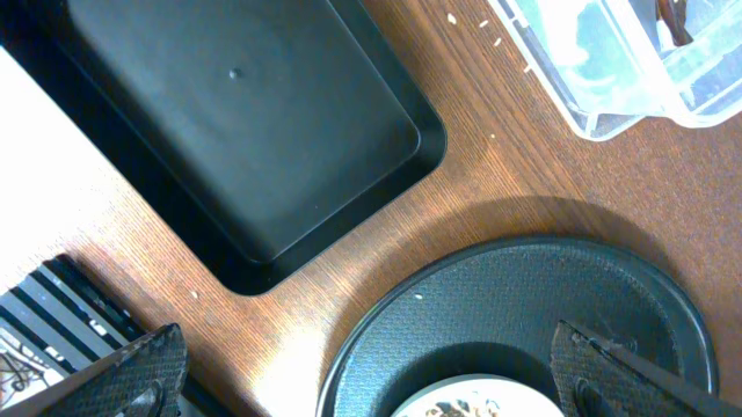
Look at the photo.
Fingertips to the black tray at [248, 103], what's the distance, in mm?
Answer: The distance separating the black tray at [248, 103] from the fingertips is 233 mm.
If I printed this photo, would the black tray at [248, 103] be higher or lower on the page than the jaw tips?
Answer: The black tray at [248, 103] is higher in the photo.
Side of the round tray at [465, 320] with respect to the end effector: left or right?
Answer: For alignment with the round tray at [465, 320], the direction of travel is right.
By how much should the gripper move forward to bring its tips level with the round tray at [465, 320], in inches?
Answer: The along-axis distance from the fingertips to the round tray at [465, 320] works out to 7.1 in.
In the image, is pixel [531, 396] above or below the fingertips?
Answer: Pixel [531, 396] appears below the fingertips in the image.
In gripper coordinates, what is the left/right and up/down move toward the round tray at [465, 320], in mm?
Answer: To line the gripper up with the round tray at [465, 320] in its own frame, it should move 81 mm to the right and 158 mm down.
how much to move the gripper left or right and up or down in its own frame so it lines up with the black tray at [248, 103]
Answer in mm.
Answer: The sideways and vertical offset from the gripper's axis to the black tray at [248, 103] is 92 mm to the left and 20 mm up.
